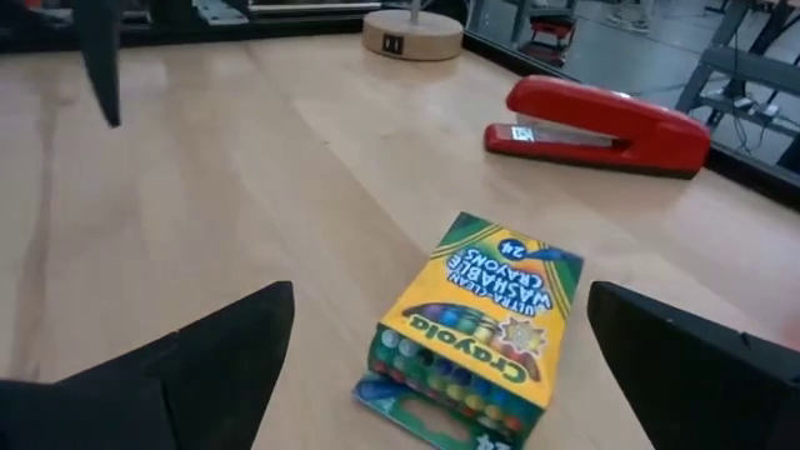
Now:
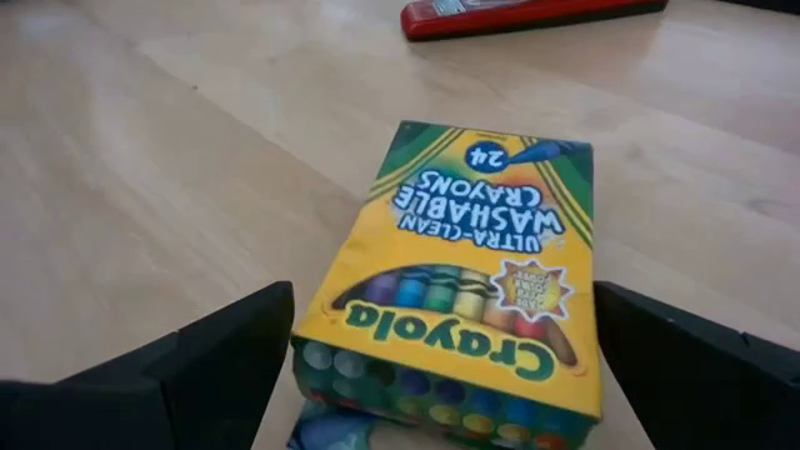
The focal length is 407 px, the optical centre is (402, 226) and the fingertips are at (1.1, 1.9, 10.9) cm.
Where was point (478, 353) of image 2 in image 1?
[483, 360]
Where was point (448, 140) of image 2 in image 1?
[489, 232]
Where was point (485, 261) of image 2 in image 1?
[498, 313]
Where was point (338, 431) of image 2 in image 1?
[384, 393]
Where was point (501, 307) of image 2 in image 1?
[502, 341]
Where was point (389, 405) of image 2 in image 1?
[423, 379]
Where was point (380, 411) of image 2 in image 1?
[414, 384]
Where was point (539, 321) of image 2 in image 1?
[522, 354]
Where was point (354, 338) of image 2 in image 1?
[413, 333]
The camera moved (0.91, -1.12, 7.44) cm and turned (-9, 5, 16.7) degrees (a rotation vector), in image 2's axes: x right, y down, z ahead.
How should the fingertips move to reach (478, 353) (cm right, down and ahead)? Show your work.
Match in image 1: (483, 360)
Lens distortion: small
Without the rotation = (483, 360) rotated by (9, -5, -16.7) degrees = (469, 269)
Disparity in y = 269 - 353 = -84 px
Pixels from centre = 269 - 226 = 43 px
Depth = (focal length * move down - pixels from centre * move ahead) / disparity = (407 * (-1.12) - 43 * 7.44) / (-84) = (-455.84 - 319.92) / (-84) = -775.76 / (-84) = 9.2 cm
Right of the camera = (x - centre x) * depth / focal length = (478 - 402) * 9.2 / 407 = 1.7 cm
Down from the camera = (y - centre y) * depth / focal length = (353 - 226) * 9.2 / 407 = 2.9 cm
Offset = (right, down, depth) - fingertips = (1.7, 2.9, 9.2) - (1.1, 1.9, 10.9) = (0.6, 1.0, -1.7) cm
Between the fingers? yes
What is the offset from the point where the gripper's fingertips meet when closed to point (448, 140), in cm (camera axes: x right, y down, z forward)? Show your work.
Match in image 1: (489, 232)
Lens distortion: small
Without the rotation = (489, 232) rotated by (9, -5, -16.7) degrees = (443, 149)
Disparity in y = 149 - 140 = 9 px, too small to triangulate
Depth: about 15.0 cm
Right of the camera = (x - centre x) * depth / focal length = (448 - 402) * 15.0 / 407 = 1.7 cm
Down from the camera = (y - centre y) * depth / focal length = (140 - 226) * 15.0 / 407 = -3.2 cm
Offset = (right, down, depth) - fingertips = (1.7, -3.2, 15.0) - (1.1, 1.9, 10.9) = (0.6, -5.1, 4.1) cm
Between the fingers? no
